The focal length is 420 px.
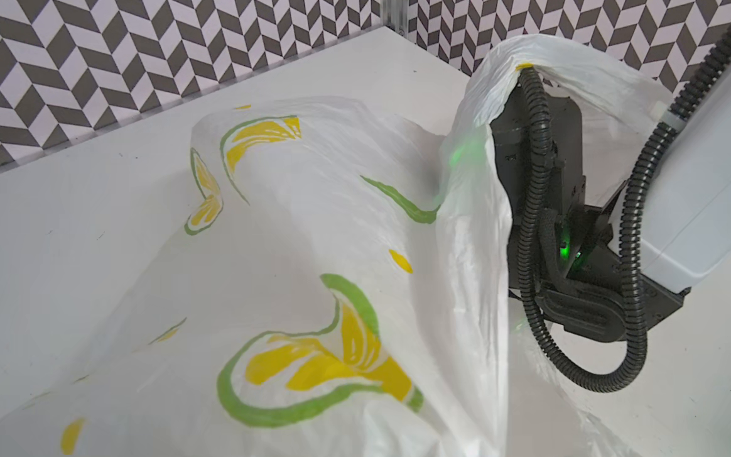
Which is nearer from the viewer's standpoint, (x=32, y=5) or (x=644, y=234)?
(x=644, y=234)

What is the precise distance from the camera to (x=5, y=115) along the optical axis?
1.661 ft

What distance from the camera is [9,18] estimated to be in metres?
0.48

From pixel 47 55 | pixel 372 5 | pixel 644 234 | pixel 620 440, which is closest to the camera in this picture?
pixel 644 234

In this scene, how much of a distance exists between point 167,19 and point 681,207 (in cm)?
56.0

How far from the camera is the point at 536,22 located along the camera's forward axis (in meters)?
0.58

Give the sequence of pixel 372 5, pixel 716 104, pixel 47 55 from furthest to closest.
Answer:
pixel 372 5 > pixel 47 55 > pixel 716 104

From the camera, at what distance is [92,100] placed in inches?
21.49

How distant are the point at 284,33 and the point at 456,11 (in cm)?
25.7

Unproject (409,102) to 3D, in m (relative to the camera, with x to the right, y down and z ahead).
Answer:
(0.068, -0.155, 0.588)

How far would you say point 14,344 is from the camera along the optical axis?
369 mm

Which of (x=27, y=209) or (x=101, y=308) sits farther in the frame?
(x=27, y=209)

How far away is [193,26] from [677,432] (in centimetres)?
64.3

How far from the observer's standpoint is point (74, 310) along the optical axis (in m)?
0.39

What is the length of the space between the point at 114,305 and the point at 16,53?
25.6cm

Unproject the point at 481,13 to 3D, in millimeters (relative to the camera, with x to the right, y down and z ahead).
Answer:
(180, -296, 642)

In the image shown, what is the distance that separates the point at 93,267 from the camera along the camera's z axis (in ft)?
1.36

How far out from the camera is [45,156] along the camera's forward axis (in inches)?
19.99

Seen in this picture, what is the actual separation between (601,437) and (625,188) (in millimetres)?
211

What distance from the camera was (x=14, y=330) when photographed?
0.38 meters

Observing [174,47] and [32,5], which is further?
[174,47]

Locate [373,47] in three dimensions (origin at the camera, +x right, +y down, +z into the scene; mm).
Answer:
(24, -249, 676)

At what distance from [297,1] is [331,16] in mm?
61
